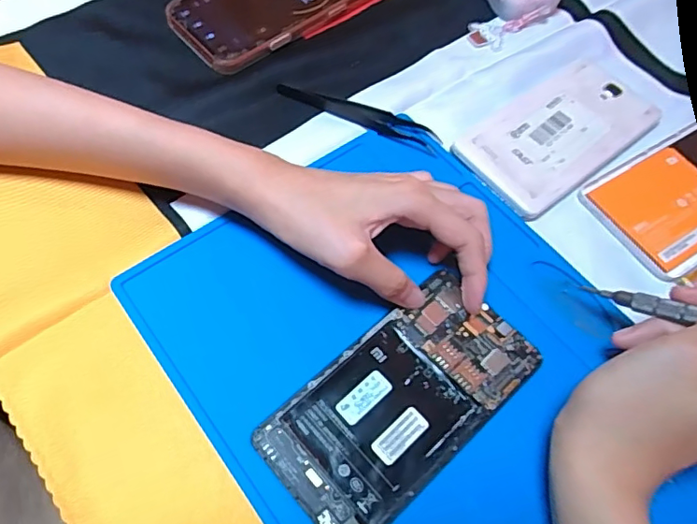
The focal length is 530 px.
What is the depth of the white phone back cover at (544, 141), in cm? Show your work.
Endpoints: (490, 186), (622, 85)
Actual size ≈ 11.2 cm
Size in the image = √((622 − 490)² + (186 − 85)²) = 166 px
Distance = focal length × actual size / size in the image = 530 × 11.2 / 166 = 35.8 cm
